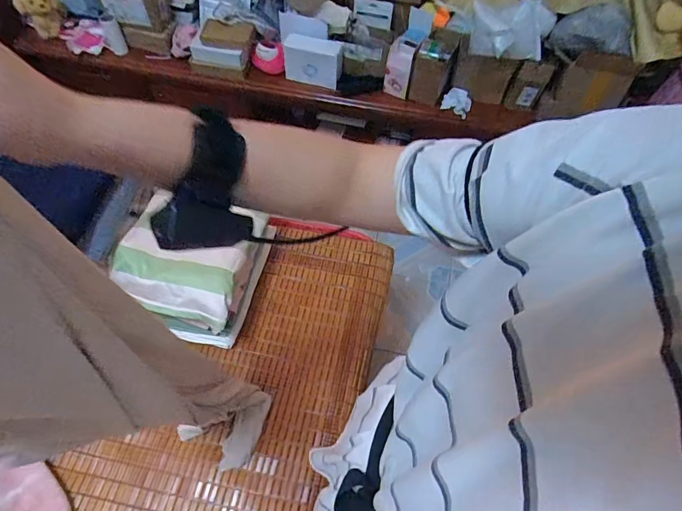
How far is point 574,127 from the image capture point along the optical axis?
0.253 metres

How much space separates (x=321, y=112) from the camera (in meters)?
1.378

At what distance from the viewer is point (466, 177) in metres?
0.284

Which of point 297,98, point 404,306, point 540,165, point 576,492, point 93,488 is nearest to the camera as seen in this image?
point 576,492

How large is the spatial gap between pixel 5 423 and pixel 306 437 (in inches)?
22.69

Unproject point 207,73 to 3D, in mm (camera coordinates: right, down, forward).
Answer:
(-398, -540, 1285)

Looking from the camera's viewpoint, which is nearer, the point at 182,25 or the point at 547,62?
the point at 547,62

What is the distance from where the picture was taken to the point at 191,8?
133.9 centimetres

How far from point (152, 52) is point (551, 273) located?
4.779 feet

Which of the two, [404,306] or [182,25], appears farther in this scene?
[404,306]

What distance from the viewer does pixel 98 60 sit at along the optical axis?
138.7cm

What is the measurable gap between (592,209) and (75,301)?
0.378 metres

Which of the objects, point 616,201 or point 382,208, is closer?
point 616,201

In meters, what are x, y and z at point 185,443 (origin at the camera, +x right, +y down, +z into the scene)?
(-0.307, 0.374, 0.828)

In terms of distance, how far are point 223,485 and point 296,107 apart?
42.32 inches

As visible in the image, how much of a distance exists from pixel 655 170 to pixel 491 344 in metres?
0.124

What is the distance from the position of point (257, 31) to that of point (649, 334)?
1340mm

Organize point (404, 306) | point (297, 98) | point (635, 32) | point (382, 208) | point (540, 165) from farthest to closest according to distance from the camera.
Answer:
point (404, 306)
point (297, 98)
point (635, 32)
point (382, 208)
point (540, 165)

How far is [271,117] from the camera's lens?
1.421 m

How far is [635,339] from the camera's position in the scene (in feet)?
0.603

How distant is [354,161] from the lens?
0.342 m

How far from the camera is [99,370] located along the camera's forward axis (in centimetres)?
39.9

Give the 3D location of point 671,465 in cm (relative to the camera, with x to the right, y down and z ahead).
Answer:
(12.6, 8.0, 15.7)
